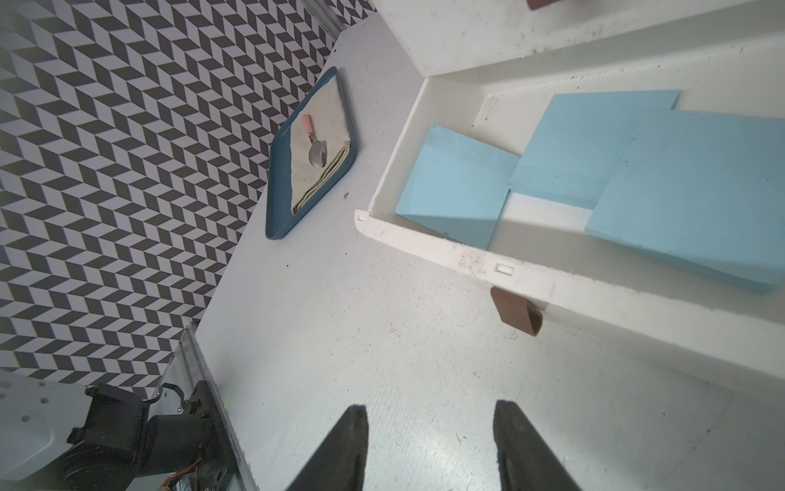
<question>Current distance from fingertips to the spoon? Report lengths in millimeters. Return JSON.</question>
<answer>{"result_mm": 423}</answer>
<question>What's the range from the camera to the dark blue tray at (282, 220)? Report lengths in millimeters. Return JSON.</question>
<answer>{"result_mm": 456}</answer>
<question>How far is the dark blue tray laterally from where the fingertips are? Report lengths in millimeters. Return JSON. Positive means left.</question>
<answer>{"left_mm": 221}</answer>
